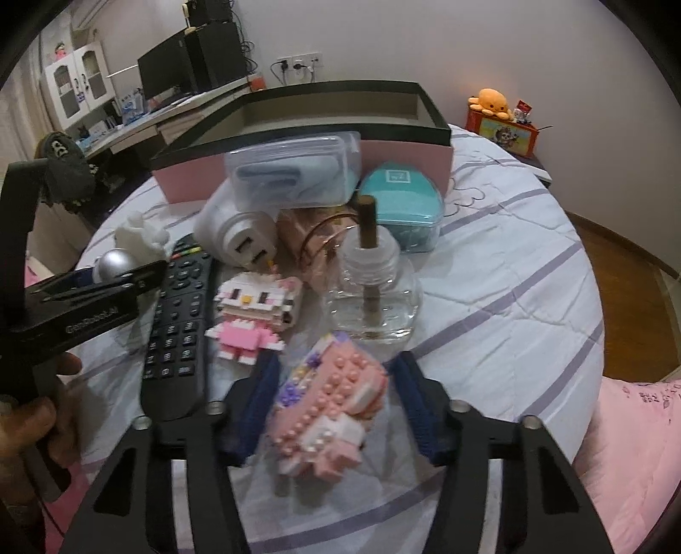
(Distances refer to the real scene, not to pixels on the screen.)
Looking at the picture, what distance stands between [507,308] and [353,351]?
98mm

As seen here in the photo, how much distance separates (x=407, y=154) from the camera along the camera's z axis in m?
0.169

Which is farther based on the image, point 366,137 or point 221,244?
point 366,137

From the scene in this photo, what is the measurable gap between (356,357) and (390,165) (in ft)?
0.478

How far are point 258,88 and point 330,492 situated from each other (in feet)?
5.088

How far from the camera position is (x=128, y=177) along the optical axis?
129.2cm

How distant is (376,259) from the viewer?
9.5cm

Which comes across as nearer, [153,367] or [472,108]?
[153,367]

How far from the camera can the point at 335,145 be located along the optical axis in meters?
0.102

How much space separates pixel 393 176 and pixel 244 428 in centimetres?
16.7

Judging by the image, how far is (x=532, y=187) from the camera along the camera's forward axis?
0.196 m

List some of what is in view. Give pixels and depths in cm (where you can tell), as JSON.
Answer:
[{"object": "pink brick-built model", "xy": [328, 409], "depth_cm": 8.4}, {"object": "clear case", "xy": [294, 171]}, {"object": "black remote", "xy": [179, 320], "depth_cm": 13.5}, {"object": "wick", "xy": [375, 298], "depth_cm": 11.9}, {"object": "white plug", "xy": [238, 230], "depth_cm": 12.9}, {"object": "teal case", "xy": [400, 200], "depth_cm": 14.7}]

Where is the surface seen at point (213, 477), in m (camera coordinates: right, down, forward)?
(-0.029, 0.044, 0.046)

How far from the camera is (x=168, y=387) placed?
109 mm

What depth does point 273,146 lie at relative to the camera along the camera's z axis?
0.358 ft

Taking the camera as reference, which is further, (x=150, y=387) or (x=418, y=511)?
(x=150, y=387)

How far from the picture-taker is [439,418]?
0.070 m

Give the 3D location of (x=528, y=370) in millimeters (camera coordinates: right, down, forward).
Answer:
(101, 41, 104)
